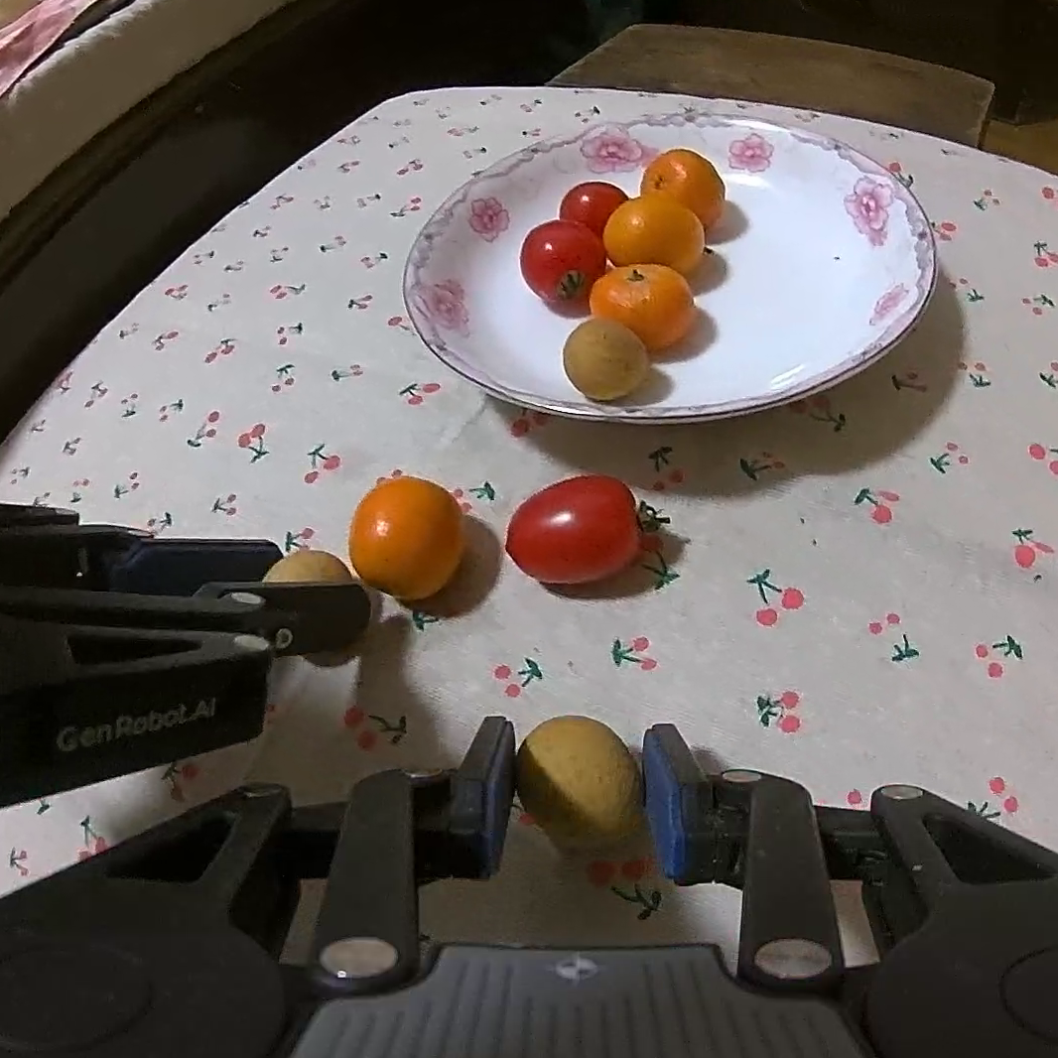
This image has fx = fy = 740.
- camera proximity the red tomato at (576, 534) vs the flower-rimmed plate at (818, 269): red tomato
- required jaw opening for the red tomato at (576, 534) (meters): 0.04
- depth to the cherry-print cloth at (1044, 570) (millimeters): 183
